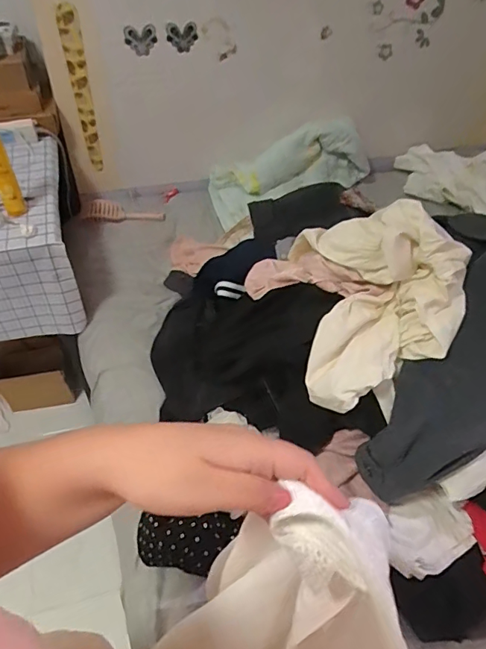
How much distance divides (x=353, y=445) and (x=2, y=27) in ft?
4.157

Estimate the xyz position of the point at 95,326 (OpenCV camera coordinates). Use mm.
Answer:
(-362, 5, 1173)

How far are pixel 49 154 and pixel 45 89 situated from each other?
0.178 m

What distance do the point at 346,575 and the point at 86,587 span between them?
1.060m

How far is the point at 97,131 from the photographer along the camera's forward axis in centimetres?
131.0

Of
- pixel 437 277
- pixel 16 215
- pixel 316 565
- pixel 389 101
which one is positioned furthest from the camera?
pixel 389 101

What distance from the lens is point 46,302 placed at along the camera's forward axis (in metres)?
1.077

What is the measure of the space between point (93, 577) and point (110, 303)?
25.53 inches

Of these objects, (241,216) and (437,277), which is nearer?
(437,277)

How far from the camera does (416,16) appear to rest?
131.1cm

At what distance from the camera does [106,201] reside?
1384 mm

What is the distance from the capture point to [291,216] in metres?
1.100

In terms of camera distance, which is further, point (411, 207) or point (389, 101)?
point (389, 101)

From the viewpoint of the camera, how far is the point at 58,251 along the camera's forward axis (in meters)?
0.990

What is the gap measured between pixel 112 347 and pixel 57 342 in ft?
0.982

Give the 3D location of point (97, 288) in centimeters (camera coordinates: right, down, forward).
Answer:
(-40.1, -10.0, 131.1)

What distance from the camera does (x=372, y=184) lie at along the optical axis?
4.810 ft

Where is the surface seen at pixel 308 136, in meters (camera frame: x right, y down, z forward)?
(0.183, -0.521, 1.325)

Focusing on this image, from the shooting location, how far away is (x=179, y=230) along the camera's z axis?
4.522 feet

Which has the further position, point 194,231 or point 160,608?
point 194,231

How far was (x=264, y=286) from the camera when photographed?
2.977ft

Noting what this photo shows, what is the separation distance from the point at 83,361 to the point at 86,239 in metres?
0.350

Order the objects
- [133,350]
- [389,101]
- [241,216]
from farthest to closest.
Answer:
[389,101] → [241,216] → [133,350]
